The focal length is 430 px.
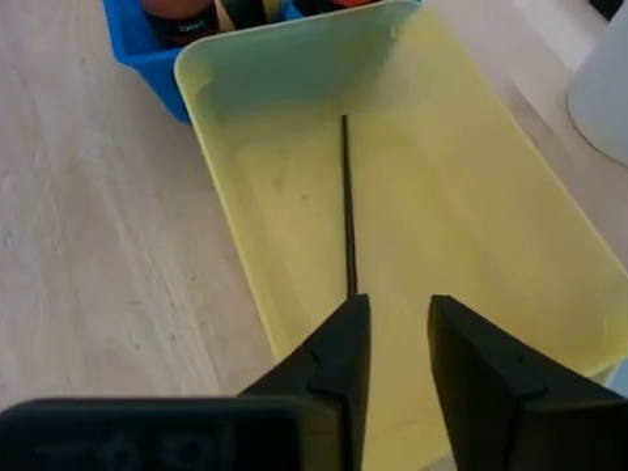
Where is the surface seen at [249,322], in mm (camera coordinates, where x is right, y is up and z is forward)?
(-30, -41, 203)

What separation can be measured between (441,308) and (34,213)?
21.6 centimetres

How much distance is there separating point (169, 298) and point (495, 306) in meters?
0.157

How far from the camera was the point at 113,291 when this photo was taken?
0.209 m

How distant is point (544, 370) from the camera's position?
62mm

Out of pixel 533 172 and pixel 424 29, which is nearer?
pixel 533 172

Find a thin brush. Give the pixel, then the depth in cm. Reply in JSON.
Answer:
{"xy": [347, 196], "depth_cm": 23.2}

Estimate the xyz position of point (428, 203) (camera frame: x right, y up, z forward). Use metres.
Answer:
(0.064, 0.018, 0.230)

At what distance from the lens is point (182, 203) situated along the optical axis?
0.756 feet

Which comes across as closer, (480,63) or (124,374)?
(124,374)

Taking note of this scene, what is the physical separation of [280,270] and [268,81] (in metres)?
0.095

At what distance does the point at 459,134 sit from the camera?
20.3 centimetres

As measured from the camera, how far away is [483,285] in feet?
0.677

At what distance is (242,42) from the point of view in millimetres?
193

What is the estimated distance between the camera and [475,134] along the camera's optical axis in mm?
192

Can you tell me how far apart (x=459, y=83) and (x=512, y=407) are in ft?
0.563

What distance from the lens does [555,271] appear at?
16.6 centimetres

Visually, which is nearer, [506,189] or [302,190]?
[506,189]
